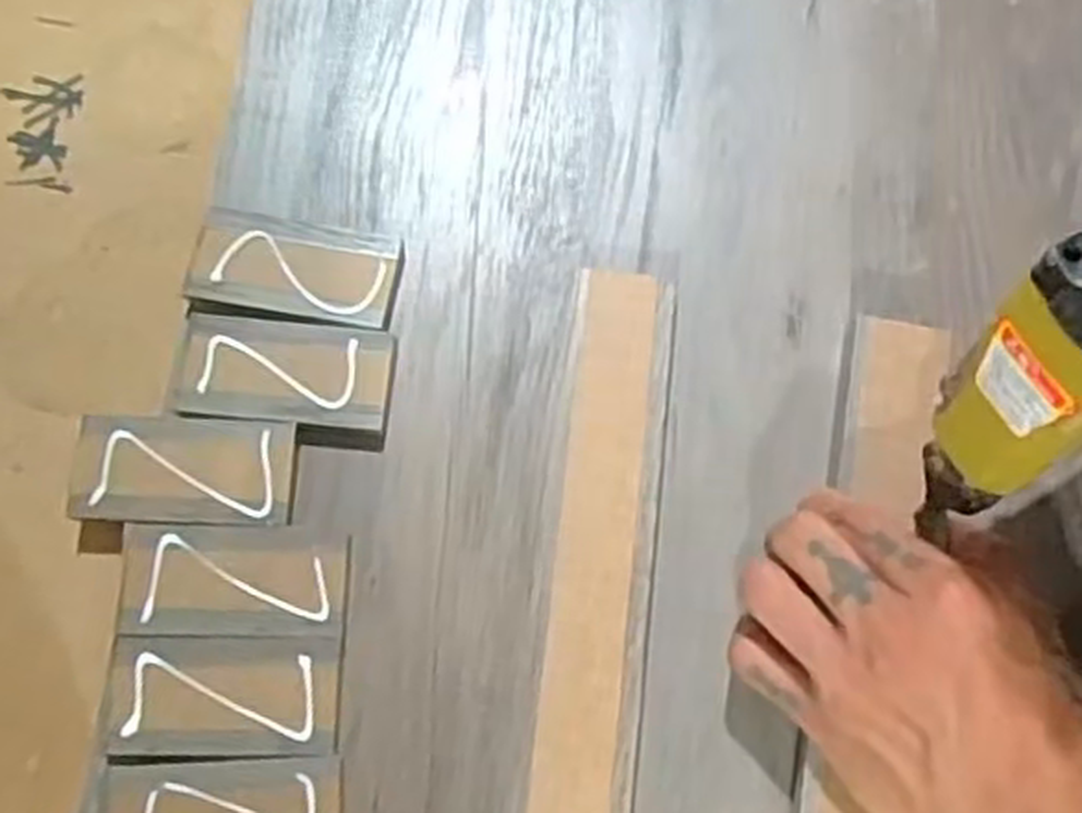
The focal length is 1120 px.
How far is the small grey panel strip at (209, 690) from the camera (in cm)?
39.3
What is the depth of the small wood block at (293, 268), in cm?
44.8
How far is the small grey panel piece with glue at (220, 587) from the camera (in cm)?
40.5
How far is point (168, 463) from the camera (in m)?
0.415
